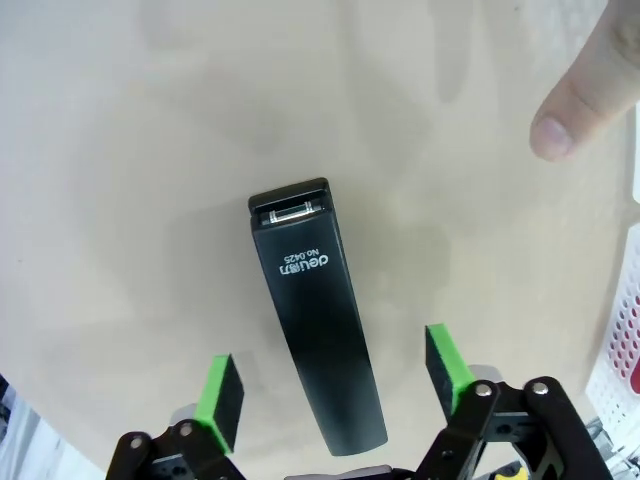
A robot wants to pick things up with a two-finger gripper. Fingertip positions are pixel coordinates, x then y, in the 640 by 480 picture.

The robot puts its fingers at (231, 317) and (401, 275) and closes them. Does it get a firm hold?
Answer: Yes

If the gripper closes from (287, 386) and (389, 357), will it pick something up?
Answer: Yes

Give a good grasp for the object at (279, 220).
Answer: [[265, 334], [380, 302]]

